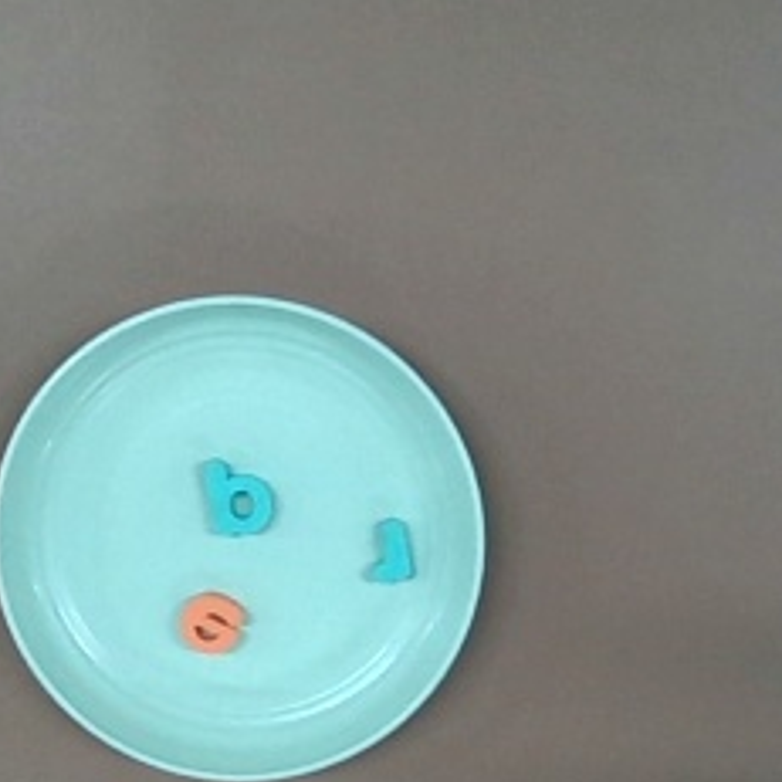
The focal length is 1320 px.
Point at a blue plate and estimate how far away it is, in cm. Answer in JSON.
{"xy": [238, 448], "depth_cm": 54.0}
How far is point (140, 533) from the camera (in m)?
0.547
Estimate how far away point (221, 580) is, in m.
0.550
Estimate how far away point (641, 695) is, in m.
0.559
